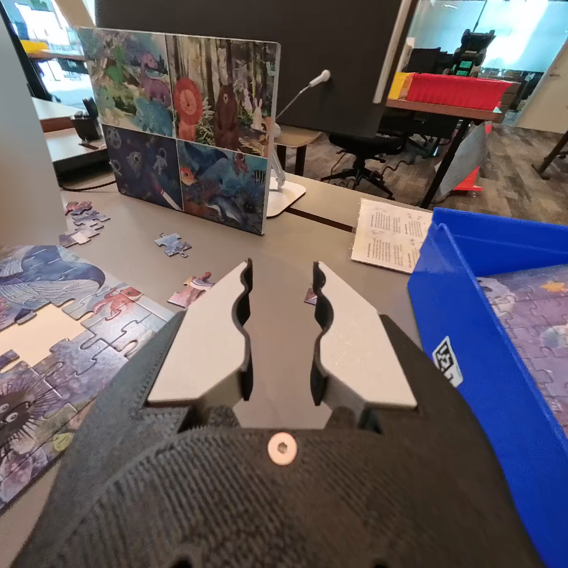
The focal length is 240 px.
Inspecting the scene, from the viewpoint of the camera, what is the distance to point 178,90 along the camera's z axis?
315 mm

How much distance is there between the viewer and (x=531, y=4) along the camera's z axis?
13.189 feet

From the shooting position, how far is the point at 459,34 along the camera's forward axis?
3.948 m

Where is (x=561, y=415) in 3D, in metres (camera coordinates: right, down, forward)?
(0.190, 0.090, 0.164)

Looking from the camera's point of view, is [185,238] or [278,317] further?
[185,238]

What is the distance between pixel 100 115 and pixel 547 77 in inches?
290.58

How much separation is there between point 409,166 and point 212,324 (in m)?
3.591

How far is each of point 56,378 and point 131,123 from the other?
14.51 inches

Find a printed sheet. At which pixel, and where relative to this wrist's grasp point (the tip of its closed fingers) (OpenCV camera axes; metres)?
(390, 233), offset (0.181, -0.071, 0.253)

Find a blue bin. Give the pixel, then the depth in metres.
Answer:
[491, 338], 0.147 metres

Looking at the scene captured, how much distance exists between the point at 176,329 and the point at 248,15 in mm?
397

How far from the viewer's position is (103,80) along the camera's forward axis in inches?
13.75

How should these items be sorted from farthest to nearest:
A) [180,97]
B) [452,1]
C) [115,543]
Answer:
[452,1], [180,97], [115,543]

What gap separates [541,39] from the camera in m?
4.182

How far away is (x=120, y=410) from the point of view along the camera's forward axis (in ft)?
0.198

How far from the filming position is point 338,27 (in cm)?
26.5

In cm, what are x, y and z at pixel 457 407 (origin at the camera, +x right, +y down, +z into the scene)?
(4.5, 3.2, 6.2)

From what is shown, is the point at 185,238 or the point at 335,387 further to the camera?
the point at 185,238

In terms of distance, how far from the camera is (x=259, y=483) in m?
0.045
